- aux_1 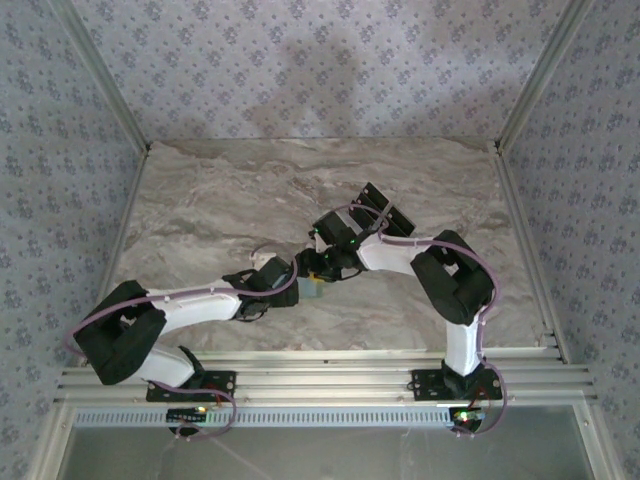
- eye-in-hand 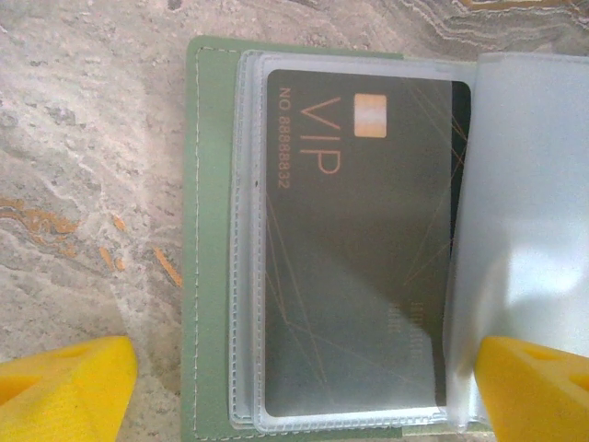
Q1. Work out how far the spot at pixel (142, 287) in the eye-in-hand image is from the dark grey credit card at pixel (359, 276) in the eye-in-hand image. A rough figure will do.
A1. 2 in

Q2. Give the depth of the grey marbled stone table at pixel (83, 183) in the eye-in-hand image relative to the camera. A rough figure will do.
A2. 4 in

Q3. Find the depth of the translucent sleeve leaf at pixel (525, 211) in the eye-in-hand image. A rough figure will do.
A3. 4 in

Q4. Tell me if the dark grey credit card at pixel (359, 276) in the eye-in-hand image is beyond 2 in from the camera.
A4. yes

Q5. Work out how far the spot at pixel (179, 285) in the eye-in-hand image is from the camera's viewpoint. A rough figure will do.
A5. 4 in

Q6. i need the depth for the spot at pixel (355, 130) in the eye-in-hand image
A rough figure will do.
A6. 4 in

